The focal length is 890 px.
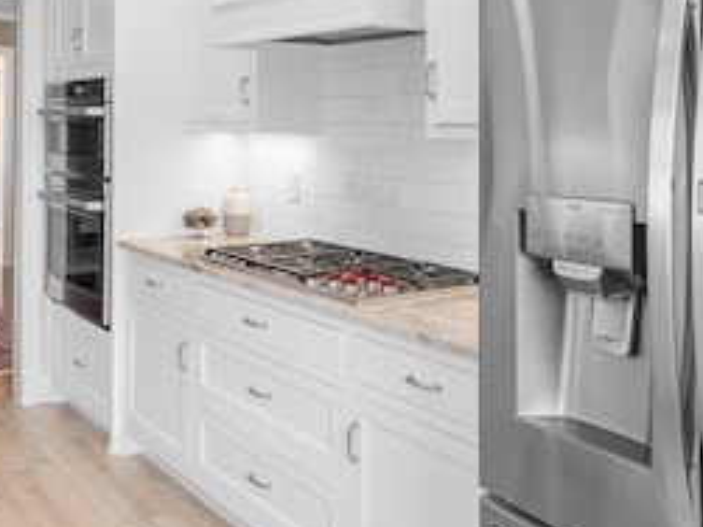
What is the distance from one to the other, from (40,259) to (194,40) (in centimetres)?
143

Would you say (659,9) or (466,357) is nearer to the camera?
(659,9)

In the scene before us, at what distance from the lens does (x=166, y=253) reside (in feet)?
11.0

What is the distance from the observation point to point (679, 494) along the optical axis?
1.41 metres

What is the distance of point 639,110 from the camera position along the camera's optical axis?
1386mm

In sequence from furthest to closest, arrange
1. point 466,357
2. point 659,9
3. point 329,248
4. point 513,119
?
point 329,248 > point 466,357 > point 513,119 > point 659,9

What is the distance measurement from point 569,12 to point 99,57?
8.75 ft

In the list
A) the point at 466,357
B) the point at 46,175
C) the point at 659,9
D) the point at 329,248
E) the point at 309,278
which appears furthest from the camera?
the point at 46,175

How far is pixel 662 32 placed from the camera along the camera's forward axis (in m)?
1.31

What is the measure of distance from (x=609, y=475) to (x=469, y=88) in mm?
1120

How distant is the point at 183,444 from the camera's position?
335 centimetres

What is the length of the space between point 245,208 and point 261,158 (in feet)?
0.84

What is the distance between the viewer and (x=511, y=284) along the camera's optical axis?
5.40ft

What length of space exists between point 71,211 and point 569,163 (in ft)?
9.50

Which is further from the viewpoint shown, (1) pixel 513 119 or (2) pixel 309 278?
(2) pixel 309 278

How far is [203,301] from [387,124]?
0.92 m

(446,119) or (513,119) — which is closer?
(513,119)

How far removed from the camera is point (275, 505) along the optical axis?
9.39 ft

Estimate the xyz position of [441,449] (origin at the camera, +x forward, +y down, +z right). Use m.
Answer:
(2.22, 0.43, 0.20)

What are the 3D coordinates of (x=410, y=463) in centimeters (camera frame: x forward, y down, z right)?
(233, 48, 14)

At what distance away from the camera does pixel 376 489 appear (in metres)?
2.45

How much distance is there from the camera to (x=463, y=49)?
2312mm

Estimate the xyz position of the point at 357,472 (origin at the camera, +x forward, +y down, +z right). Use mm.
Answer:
(2508, 546, 6)
